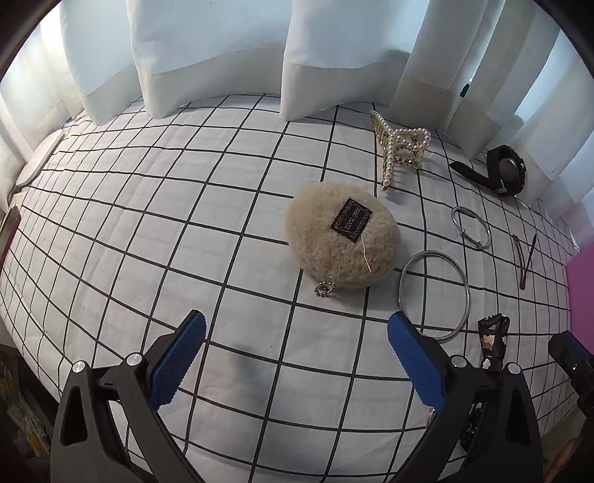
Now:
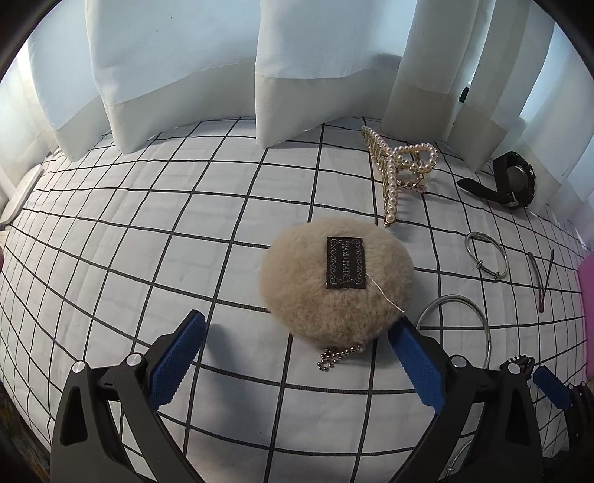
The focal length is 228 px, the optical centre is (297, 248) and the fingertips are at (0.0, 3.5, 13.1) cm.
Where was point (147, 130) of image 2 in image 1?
[179, 100]
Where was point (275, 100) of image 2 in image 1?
[299, 83]
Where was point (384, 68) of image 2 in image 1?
[394, 62]
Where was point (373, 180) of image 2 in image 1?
[376, 154]
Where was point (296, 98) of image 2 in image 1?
[317, 83]
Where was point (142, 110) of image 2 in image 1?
[176, 81]
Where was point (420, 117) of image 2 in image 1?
[422, 107]
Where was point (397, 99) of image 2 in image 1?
[403, 90]
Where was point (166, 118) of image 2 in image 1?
[197, 90]
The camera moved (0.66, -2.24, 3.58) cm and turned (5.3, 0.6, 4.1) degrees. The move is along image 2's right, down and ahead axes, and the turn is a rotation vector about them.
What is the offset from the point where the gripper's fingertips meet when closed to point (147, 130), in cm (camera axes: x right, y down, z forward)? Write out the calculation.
In image 1: (179, 100)
Lens distortion: too large to triangulate
Depth by eye ~ 19.0 cm
Right of the camera ~ -16.8 cm
Down from the camera ~ -13.3 cm
From the fingertips = (right, down, depth) - fingertips = (-16.8, -13.3, 19.0) - (0.0, 3.5, 13.1) = (-16.8, -16.8, 5.9) cm
Would closing now pinch that exact spot? no
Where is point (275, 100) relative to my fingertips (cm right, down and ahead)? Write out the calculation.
In image 1: (299, 83)
Lens distortion: too large to triangulate
Depth by eye ~ 15.2 cm
Right of the camera ~ -1.7 cm
Down from the camera ~ -11.7 cm
From the fingertips = (right, down, depth) - fingertips = (-1.7, -11.7, 15.2) - (0.0, 3.5, 13.1) = (-1.7, -15.2, 2.1) cm
Would closing now pinch that exact spot? no
